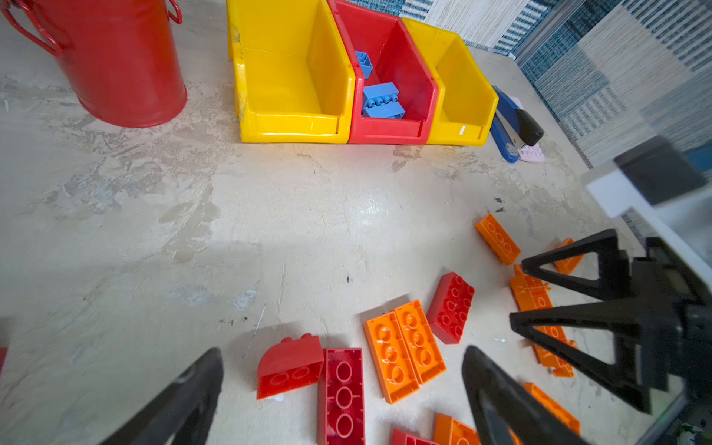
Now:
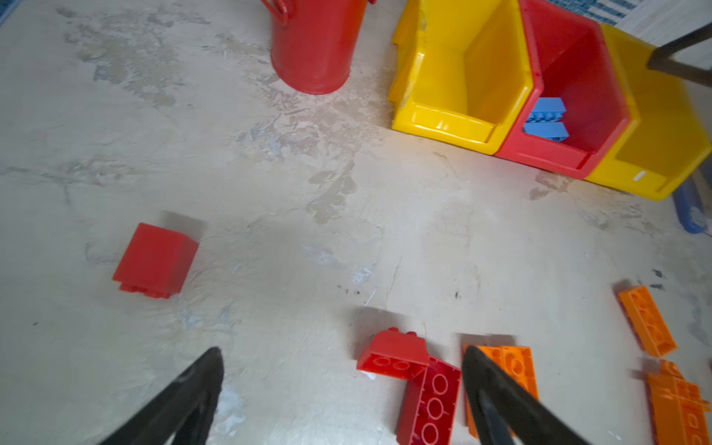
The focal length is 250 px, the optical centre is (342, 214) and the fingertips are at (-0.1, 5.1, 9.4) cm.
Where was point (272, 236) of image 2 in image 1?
[121, 298]
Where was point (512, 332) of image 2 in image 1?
[404, 291]
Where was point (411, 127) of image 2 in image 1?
[262, 136]
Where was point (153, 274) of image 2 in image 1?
out of view
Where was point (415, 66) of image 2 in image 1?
[239, 78]
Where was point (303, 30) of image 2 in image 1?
[98, 61]
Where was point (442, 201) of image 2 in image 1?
[315, 197]
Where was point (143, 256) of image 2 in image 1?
out of view
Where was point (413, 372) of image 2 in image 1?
[316, 373]
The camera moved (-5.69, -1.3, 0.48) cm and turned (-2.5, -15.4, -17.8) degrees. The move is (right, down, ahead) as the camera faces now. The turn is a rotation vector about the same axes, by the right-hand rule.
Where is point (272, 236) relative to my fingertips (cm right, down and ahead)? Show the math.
Match in image 1: (121, 298)
Lens distortion: small
Corrected for the turn = (121, 298) rotated by (2.5, 15.4, 17.8) degrees = (210, 224)
Shift in x = 210 − 272 = -62 px
Pixels from centre = 210 − 342 = -132 px
Depth = (focal length × move right − pixels from centre × move ahead) ÷ shift = (250 × (-5.69) − (-132) × 0.48) ÷ (-62) = (-1422.5 − (-63.36)) ÷ (-62) = -1359.14 ÷ (-62) = 21.9 cm
Right of the camera = (x − centre x) × depth ÷ focal length = (272 − 342) × 21.9 ÷ 250 = -6.1 cm
Down from the camera = (y − centre y) × depth ÷ focal length = (236 − 214) × 21.9 ÷ 250 = 1.9 cm
From the fingertips = (right, down, depth) − fingertips = (-6.1, 1.9, 21.9) − (-0.1, 5.1, 9.4) = (-6.0, -3.2, 12.5) cm
Between the fingers? no
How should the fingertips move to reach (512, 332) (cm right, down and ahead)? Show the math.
Match in image 1: (404, 291)
Lens distortion: small
Corrected for the turn = (404, 291) rotated by (2.5, 15.4, 17.8) degrees = (451, 313)
Shift in x = 451 − 512 = -61 px
Pixels from centre = 451 − 342 = 109 px
Depth = (focal length × move right − pixels from centre × move ahead) ÷ shift = (250 × (-5.69) − 109 × 0.48) ÷ (-61) = (-1422.5 − 52.32) ÷ (-61) = -1474.82 ÷ (-61) = 24.2 cm
Right of the camera ≈ 16.6 cm
Down from the camera ≈ 10.7 cm
From the fingertips = (right, down, depth) − fingertips = (16.6, 10.7, 24.2) − (-0.1, 5.1, 9.4) = (16.7, 5.6, 14.8) cm
Between the fingers? no
